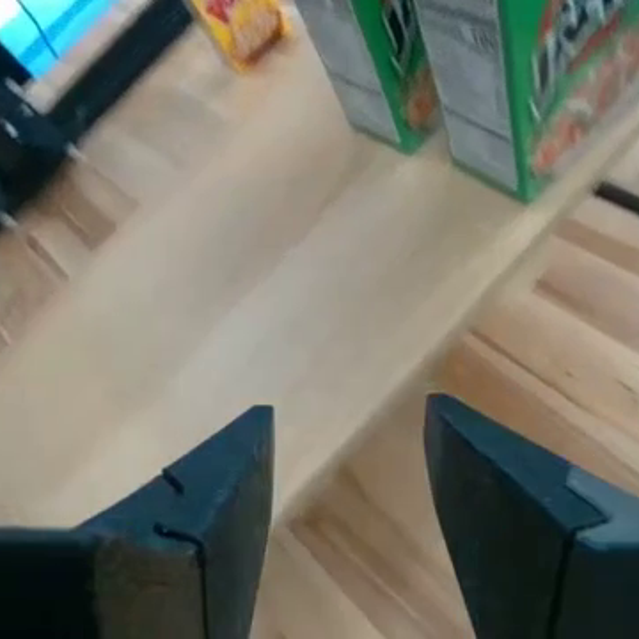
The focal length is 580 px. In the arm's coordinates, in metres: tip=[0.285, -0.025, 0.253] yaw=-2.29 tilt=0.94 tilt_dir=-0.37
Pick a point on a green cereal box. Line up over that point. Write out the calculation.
Green cereal box: at (536, 59)
Where the gripper would land: (512, 563)
Offset right in the image ≈ 0.055 m
Offset up in the image ≈ 0.127 m
Image right, in the arm's axes = (cos(yaw), sin(yaw)) = (cos(-2.29), sin(-2.29)) = (-0.659, -0.752)
Image up, in the arm's axes = (-sin(yaw), cos(yaw)) = (0.752, -0.659)
Move = offset right × image right + offset up × image up = 0.055 × (-0.659, -0.752) + 0.127 × (0.752, -0.659) = (0.059, -0.125) m
Goal = tip + move = (0.285, -0.025) + (0.059, -0.125) = (0.344, -0.150) m
Length of the move = √(0.059² + (-0.125)²) = 0.138 m
Lined up before moving (within 0.02 m)? 0.138 ≥ 0.02, so no
